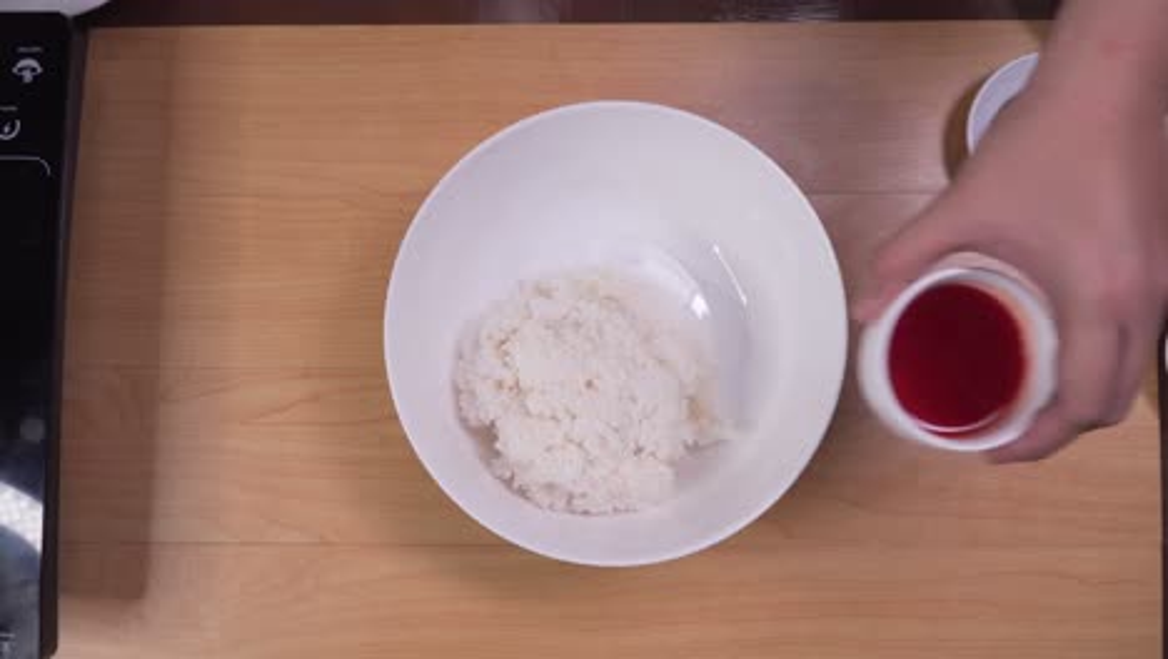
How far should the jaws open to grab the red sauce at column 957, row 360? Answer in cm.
5.3 cm

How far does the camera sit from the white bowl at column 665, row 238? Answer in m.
0.664 m

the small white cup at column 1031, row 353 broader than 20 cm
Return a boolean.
false

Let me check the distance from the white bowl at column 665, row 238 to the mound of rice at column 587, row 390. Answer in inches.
3.5 in

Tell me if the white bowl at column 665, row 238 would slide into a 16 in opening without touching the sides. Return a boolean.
true

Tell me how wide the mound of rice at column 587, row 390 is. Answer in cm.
10.5 cm

